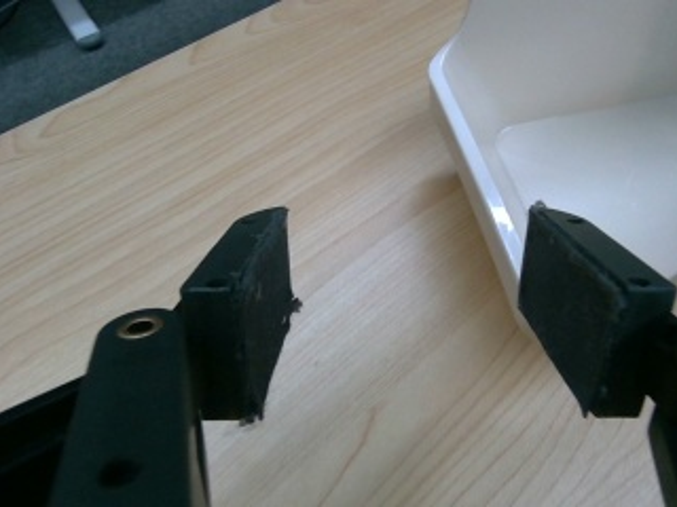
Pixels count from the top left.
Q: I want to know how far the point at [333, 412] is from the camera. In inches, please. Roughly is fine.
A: About 7 inches.
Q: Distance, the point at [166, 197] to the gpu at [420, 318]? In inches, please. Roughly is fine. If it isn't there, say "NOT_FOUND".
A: NOT_FOUND
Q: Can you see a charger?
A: No.
